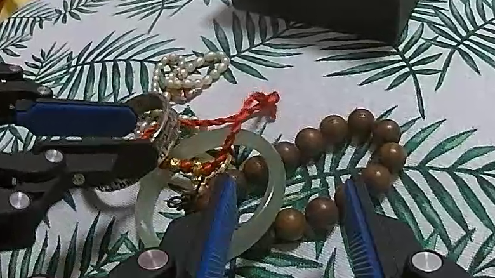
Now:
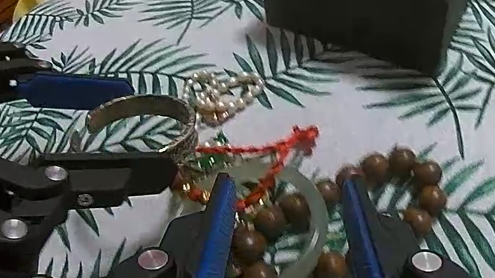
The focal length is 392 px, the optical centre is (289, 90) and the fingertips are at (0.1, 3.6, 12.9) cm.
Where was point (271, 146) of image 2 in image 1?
[235, 116]
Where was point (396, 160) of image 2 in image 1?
[354, 120]
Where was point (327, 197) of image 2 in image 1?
[286, 159]
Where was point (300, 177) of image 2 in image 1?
[261, 141]
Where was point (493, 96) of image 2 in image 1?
[454, 60]
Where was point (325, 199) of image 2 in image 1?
[283, 160]
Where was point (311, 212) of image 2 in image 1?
[270, 172]
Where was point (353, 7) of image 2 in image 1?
out of view
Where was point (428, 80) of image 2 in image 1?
[389, 49]
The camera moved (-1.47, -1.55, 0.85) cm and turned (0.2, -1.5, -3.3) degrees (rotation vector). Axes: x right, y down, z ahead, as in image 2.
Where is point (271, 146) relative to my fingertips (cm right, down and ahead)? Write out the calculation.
In image 1: (235, 116)
Lens distortion: small
Without the rotation = (235, 116) rotated by (-0.2, 1.5, 3.3) degrees = (244, 114)
Disparity in y = 114 - 146 = -32 px
Pixels from centre = 114 - 90 = 24 px
Depth = (focal length * move down - pixels from centre * move ahead) / disparity = (392 * (-1.55) - 24 * 0.85) / (-32) = (-607.6 - 20.4) / (-32) = -628 / (-32) = 19.6 cm
Right of the camera = (x - centre x) * depth / focal length = (271 - 289) * 19.6 / 392 = -0.9 cm
Down from the camera = (y - centre y) * depth / focal length = (146 - 90) * 19.6 / 392 = 2.8 cm
From the fingertips = (right, down, depth) - fingertips = (-0.9, 2.8, 19.6) - (0.1, 3.6, 12.9) = (-1.0, -0.8, 6.7) cm
Is that point where the fingertips would close? no
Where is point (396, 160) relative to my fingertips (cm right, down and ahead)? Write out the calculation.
In image 1: (354, 120)
Lens distortion: too large to triangulate
Estimated depth ≈ 17.6 cm
Right of the camera ≈ 5.0 cm
Down from the camera ≈ 3.3 cm
From the fingertips = (right, down, depth) - fingertips = (5.0, 3.3, 17.6) - (0.1, 3.6, 12.9) = (4.9, -0.3, 4.7) cm
Is that point where the fingertips would close? no
